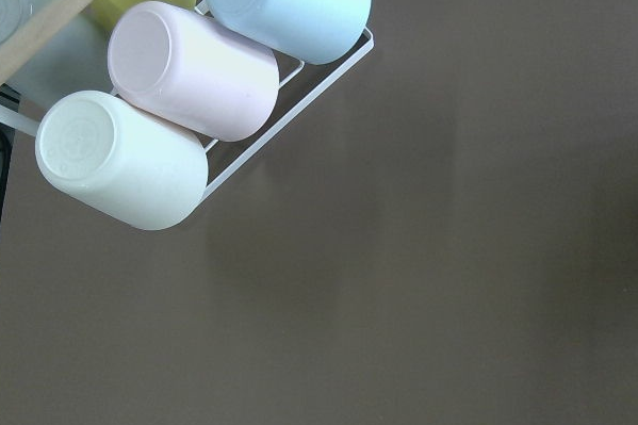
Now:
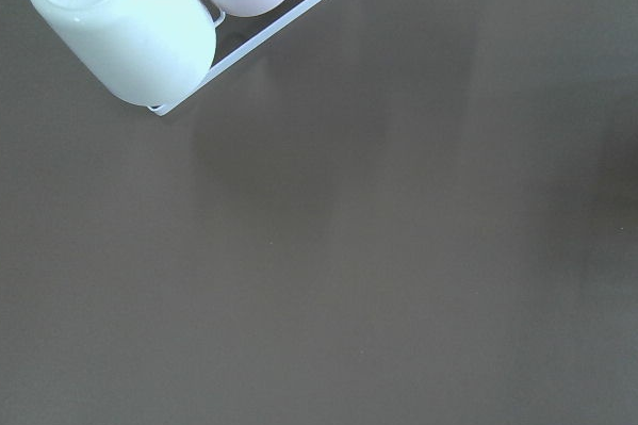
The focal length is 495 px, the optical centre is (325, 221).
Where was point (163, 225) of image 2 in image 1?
[185, 322]
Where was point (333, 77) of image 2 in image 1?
[326, 171]
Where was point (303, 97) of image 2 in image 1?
[300, 193]
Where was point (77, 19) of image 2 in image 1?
[79, 185]
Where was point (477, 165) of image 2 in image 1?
[470, 240]
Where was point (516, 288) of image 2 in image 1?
[522, 357]
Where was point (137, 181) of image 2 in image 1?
[161, 284]
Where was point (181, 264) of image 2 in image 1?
[204, 357]
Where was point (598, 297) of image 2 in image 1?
[608, 361]
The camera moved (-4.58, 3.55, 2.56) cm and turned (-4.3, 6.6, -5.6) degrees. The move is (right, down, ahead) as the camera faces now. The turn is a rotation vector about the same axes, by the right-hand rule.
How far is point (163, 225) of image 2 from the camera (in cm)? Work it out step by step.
Match in image 1: (185, 322)
Lens distortion: small
With the camera's turn undone = (185, 322) rotated by (4.3, -6.6, 5.6) degrees = (115, 270)
Disparity in x = 115 - 163 = -48 px
Pixels from centre = 115 - 325 = -210 px
Depth = (focal length × move right - pixels from centre × move ahead) / disparity = (495 × (-4.58) - (-210) × 2.56) / (-48) = (-2267.1 - (-537.6)) / (-48) = -1729.5 / (-48) = 36.0 cm
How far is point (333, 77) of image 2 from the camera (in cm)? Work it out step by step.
Match in image 1: (326, 171)
Lens distortion: small
With the camera's turn undone = (326, 171) rotated by (4.3, -6.6, 5.6) degrees = (275, 130)
Disparity in x = 275 - 333 = -58 px
Pixels from centre = 275 - 325 = -50 px
Depth = (focal length × move right - pixels from centre × move ahead) / disparity = (495 × (-4.58) - (-50) × 2.56) / (-58) = (-2267.1 - (-128)) / (-58) = -2139.1 / (-58) = 36.9 cm
